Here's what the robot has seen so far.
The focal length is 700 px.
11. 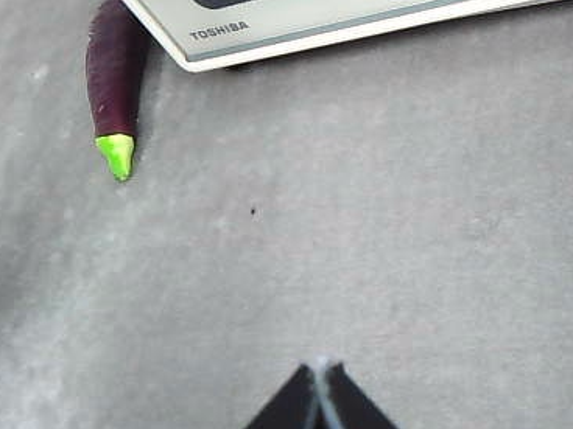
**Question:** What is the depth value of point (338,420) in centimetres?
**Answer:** approximately 10.3 cm

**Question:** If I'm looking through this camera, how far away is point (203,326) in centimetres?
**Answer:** approximately 40.3 cm

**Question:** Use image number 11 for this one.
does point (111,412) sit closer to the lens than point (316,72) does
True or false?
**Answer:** true

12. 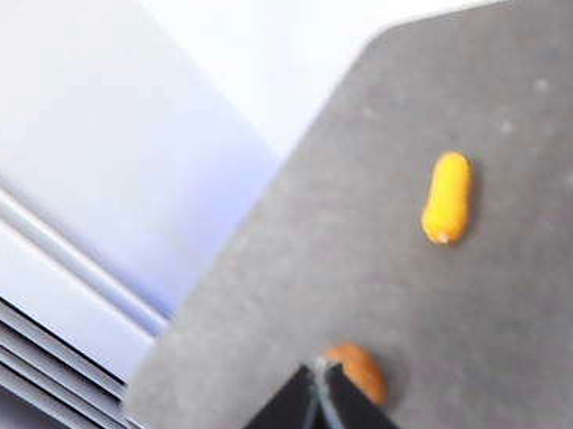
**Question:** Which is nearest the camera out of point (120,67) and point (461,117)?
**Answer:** point (461,117)

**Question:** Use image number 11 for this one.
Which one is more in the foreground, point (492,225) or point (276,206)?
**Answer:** point (492,225)

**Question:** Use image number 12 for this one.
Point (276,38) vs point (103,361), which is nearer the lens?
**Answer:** point (276,38)

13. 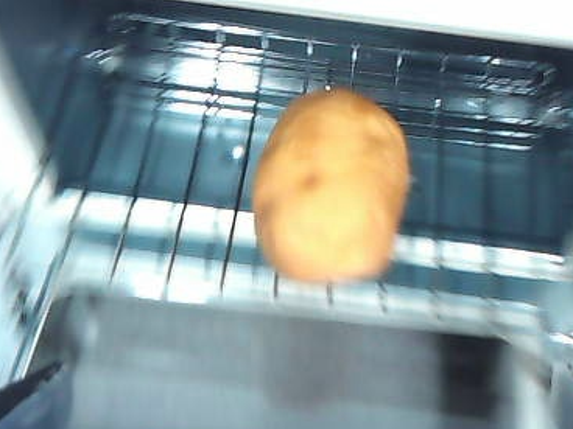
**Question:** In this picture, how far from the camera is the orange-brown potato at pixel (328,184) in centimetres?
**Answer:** approximately 25.9 cm

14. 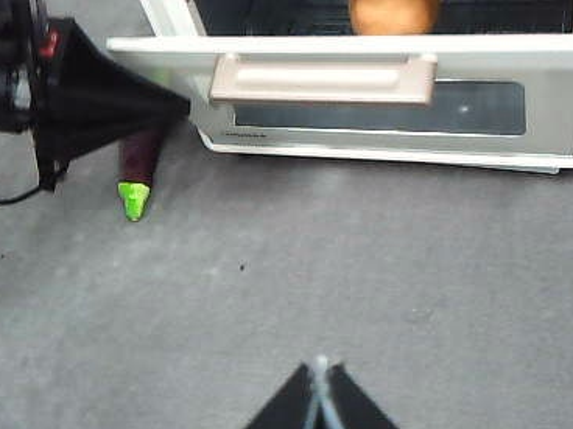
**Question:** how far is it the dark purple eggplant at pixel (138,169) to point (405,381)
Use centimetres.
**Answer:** approximately 29.8 cm

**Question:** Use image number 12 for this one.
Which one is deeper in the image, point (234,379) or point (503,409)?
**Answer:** point (234,379)

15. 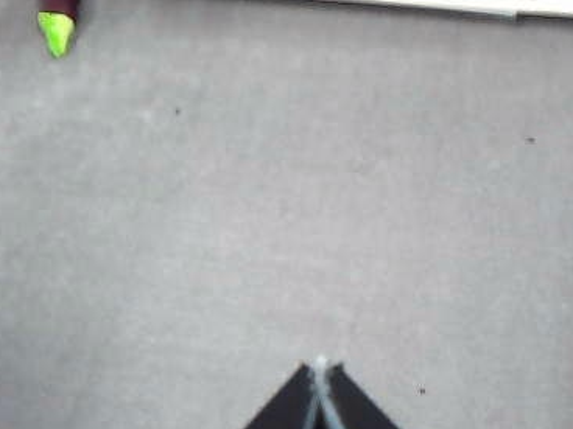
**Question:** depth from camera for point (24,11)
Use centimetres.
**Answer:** approximately 59.1 cm

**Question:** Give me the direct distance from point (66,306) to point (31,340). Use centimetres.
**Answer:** approximately 2.8 cm

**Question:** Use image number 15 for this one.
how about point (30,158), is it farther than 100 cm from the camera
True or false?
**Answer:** false

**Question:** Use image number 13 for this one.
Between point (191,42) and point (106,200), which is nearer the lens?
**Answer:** point (106,200)

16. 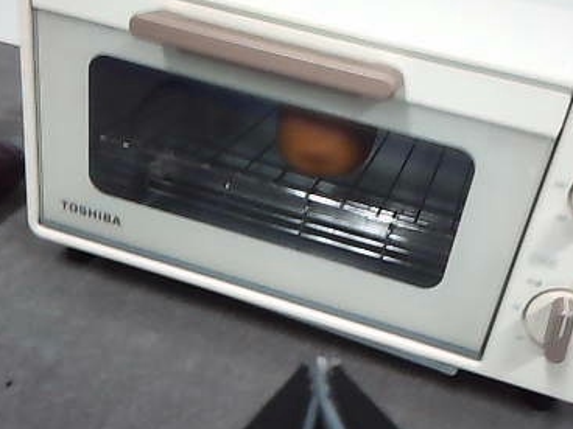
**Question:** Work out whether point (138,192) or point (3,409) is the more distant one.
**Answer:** point (138,192)

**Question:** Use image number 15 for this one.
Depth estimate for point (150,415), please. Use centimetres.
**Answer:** approximately 40.0 cm

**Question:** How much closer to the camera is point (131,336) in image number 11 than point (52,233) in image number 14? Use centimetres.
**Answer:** 18.7 cm

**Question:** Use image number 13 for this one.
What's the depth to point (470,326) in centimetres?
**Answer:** approximately 36.7 cm

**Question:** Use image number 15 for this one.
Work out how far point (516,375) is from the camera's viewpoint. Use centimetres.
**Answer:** approximately 38.0 cm

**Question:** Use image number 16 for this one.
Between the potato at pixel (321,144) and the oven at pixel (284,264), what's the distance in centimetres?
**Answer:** approximately 8.1 cm

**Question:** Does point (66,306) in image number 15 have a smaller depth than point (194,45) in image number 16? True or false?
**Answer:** false

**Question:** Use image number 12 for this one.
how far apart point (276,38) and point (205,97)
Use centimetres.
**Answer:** approximately 34.0 cm

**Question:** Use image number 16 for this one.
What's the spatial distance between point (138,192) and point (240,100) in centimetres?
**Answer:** approximately 9.4 cm

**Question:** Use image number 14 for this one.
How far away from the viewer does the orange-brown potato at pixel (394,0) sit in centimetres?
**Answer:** approximately 45.0 cm

